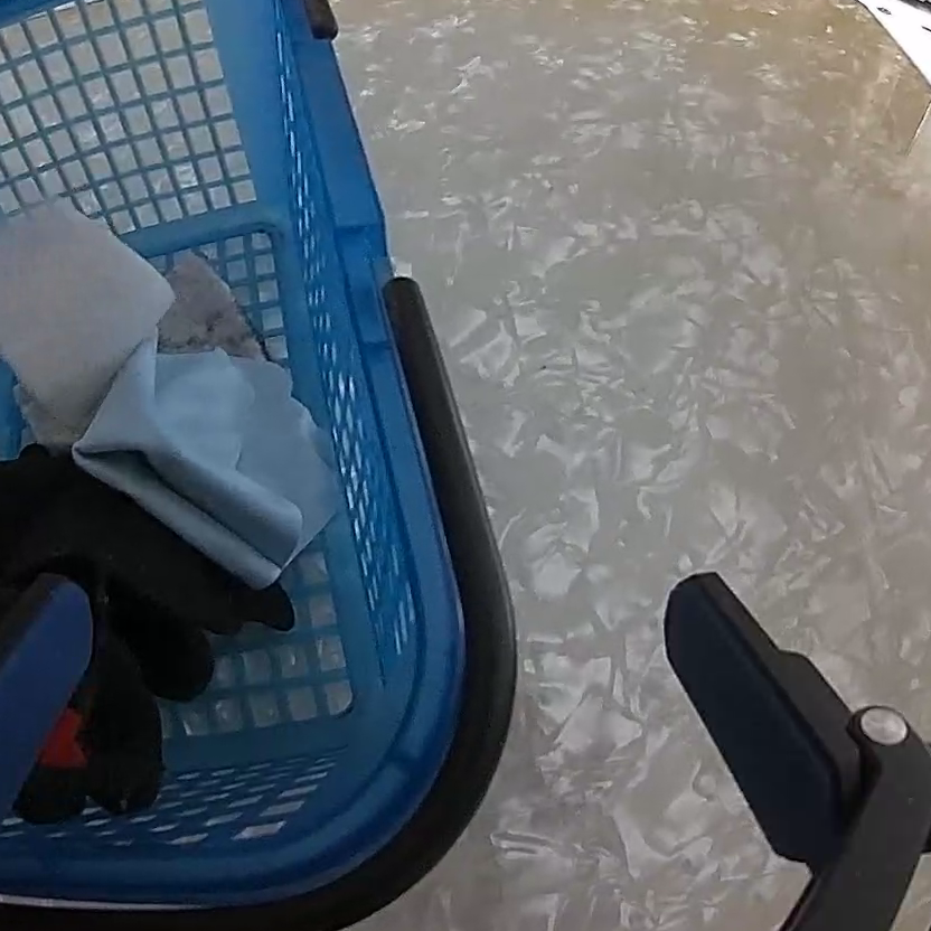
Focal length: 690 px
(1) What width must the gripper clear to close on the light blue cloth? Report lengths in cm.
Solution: Around 8.2 centimetres across.
